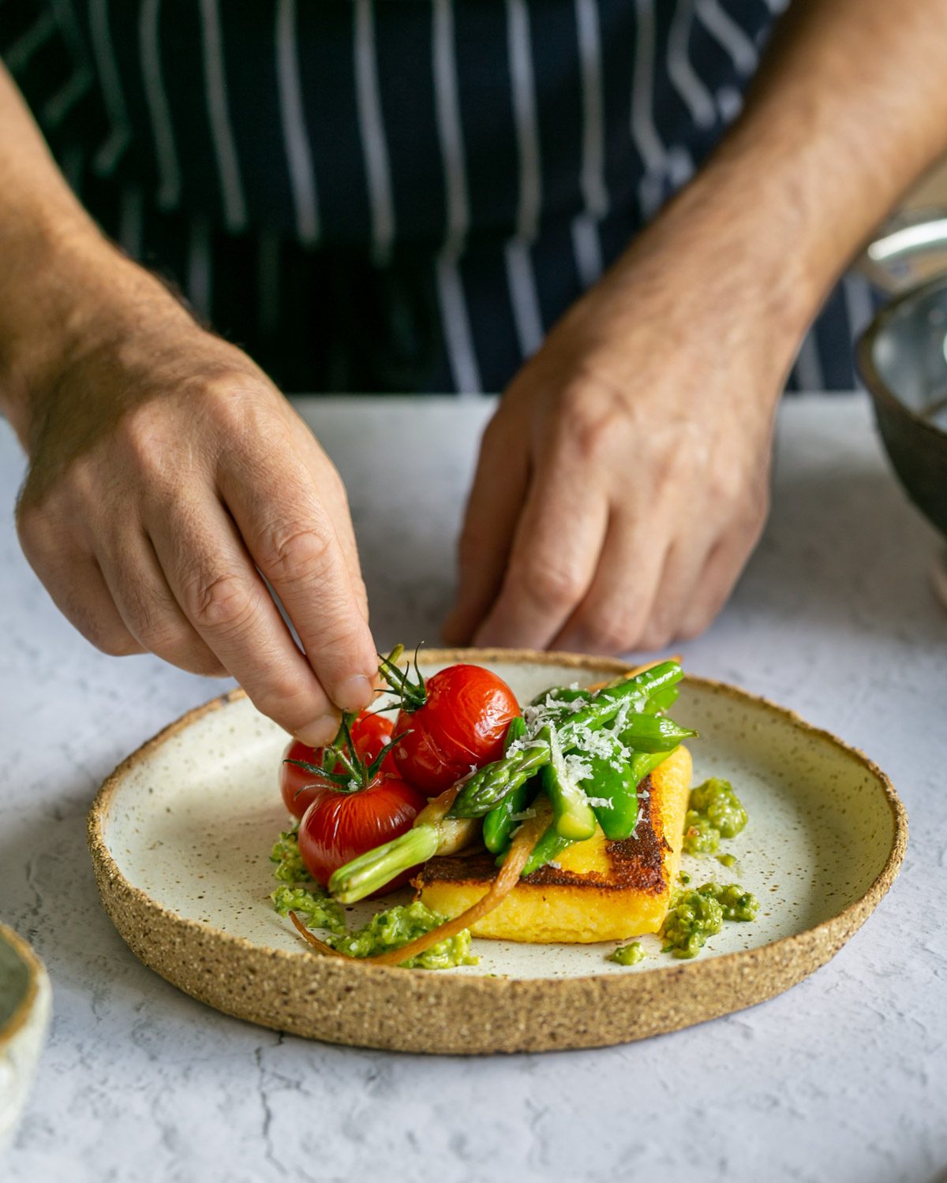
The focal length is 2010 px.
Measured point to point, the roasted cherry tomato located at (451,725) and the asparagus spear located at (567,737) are 0.036 m apart.
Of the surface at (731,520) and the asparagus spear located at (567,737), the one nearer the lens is the asparagus spear located at (567,737).
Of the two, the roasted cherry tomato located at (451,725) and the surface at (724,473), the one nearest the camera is the roasted cherry tomato located at (451,725).
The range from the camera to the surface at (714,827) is 0.628 m.
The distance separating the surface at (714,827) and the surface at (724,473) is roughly 0.194 m.
